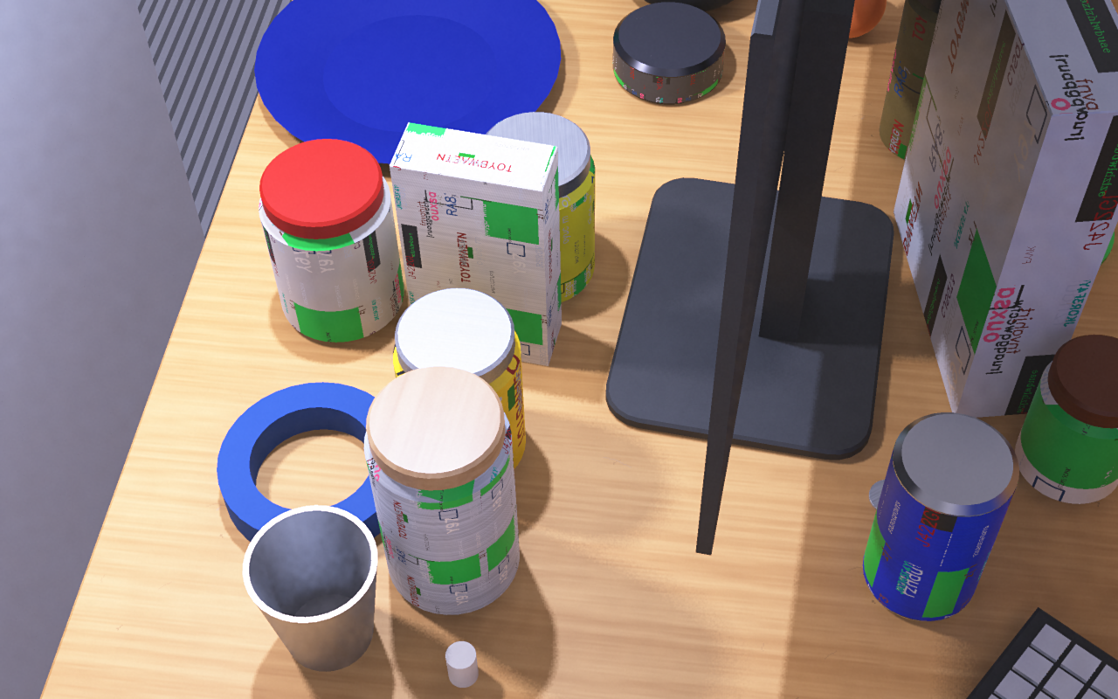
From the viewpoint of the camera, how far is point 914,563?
32.85 inches

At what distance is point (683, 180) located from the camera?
1.091 meters

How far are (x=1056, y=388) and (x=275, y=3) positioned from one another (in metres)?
1.835

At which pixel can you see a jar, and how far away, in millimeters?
(444, 488), 785 millimeters

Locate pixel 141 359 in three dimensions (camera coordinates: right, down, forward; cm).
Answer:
(-44.8, 1.1, 163.5)

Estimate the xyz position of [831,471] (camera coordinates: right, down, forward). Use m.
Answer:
(0.169, 0.076, 0.947)

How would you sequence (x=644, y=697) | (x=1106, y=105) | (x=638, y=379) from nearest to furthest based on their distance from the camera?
1. (x=1106, y=105)
2. (x=644, y=697)
3. (x=638, y=379)

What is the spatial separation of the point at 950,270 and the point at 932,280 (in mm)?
42

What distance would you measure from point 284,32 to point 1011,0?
1.933 ft

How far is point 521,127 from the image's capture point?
97.5cm

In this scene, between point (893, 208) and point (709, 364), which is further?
point (893, 208)

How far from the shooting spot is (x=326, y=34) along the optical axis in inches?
47.19

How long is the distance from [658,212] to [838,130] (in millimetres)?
166

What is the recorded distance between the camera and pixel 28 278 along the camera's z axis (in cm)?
134.4

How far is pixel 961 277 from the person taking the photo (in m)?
0.933

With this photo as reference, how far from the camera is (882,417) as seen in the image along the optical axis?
3.189ft

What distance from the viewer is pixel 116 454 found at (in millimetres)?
1589

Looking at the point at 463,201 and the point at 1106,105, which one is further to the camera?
the point at 463,201
